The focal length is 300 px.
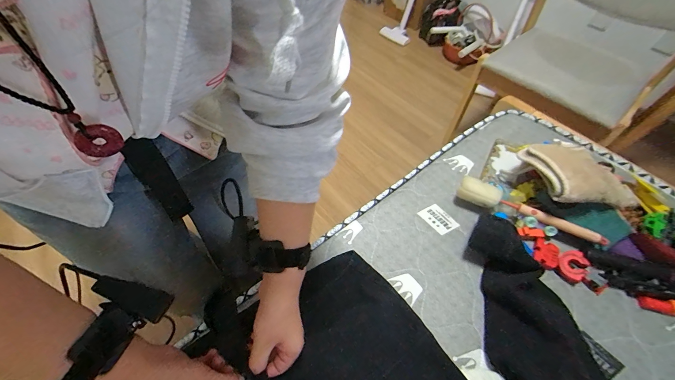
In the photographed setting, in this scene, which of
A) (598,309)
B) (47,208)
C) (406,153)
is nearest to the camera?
(47,208)

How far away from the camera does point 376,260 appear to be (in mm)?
559

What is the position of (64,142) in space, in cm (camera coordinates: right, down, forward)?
(-15.6, -2.7, 17.1)

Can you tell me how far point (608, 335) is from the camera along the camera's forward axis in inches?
19.27

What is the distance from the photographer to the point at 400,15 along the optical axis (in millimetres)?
1969

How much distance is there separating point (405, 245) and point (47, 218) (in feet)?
1.764

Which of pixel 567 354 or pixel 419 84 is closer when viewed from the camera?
pixel 567 354

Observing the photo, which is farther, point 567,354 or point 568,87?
point 568,87

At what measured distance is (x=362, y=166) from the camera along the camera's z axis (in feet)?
4.310

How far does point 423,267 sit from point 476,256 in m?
0.098

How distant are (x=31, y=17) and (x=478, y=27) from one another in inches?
77.79

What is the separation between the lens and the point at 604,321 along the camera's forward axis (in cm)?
50.2

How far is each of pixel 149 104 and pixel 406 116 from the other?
4.738 feet

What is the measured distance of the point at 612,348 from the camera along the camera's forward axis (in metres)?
0.479

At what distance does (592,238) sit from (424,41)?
170.4 cm

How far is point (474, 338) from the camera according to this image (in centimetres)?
48.4

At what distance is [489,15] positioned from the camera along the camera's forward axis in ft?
5.282

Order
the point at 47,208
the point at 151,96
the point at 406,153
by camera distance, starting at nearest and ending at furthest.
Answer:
the point at 151,96
the point at 47,208
the point at 406,153

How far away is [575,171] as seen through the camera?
0.527 meters

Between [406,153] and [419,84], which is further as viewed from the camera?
[419,84]

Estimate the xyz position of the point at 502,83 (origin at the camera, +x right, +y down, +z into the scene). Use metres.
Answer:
(0.582, -0.375, 1.053)

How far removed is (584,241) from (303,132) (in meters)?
0.581

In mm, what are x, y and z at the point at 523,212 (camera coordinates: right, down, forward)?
(363, 44, 584)
